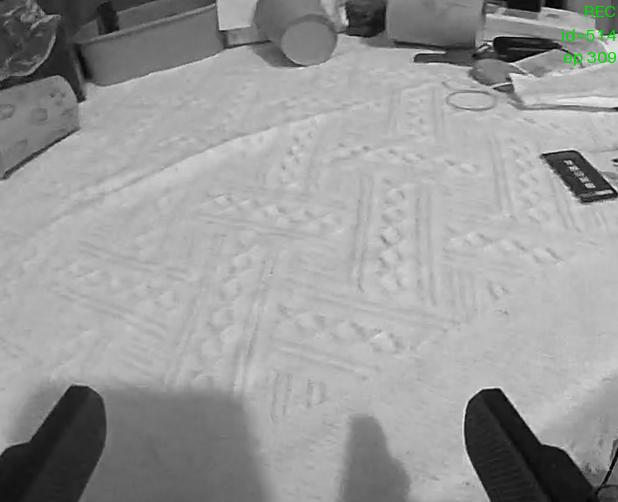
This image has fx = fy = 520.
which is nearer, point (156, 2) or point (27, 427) Point (27, 427) is in front.
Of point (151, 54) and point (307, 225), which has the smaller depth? Going with point (307, 225).
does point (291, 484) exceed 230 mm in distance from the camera nope
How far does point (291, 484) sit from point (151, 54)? It's about 462 mm.
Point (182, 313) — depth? Estimated at 232 mm.
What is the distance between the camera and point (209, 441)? Approximately 179 mm.
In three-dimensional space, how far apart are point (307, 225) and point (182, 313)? It's about 81 mm.
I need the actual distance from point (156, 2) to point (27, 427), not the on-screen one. Somewhere around 522 mm.
